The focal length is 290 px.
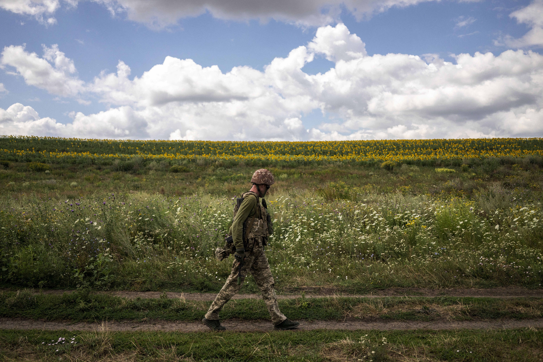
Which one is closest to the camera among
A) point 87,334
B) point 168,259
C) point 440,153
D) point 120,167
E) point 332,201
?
point 87,334

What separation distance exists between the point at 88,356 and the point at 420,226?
26.8ft

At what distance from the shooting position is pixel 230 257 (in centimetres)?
700

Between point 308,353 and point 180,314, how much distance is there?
2.28 m

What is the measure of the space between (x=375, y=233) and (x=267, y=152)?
3715 centimetres

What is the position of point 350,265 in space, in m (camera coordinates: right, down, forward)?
(1.77, 1.90, 6.52)

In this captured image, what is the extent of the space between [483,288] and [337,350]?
381cm

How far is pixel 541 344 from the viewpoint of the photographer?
3.61 m

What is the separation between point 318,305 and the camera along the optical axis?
4.96m

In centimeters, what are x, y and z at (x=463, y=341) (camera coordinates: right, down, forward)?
(245, 205, 369)

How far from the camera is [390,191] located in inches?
614

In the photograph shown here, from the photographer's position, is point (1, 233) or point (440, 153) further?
point (440, 153)

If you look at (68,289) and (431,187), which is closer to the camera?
(68,289)

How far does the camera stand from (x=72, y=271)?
6.23m

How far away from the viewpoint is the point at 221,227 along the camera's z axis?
845cm

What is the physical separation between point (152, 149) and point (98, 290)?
4346cm

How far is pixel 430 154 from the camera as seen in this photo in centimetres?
3588

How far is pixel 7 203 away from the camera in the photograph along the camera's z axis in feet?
32.9

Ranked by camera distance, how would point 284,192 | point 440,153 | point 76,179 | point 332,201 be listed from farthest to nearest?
point 440,153 → point 76,179 → point 284,192 → point 332,201

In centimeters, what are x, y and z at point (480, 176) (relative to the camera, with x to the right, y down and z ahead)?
(1462, -32, 2020)

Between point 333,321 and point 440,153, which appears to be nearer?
point 333,321

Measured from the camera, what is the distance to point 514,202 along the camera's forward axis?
401 inches

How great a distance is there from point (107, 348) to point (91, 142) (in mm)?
54562
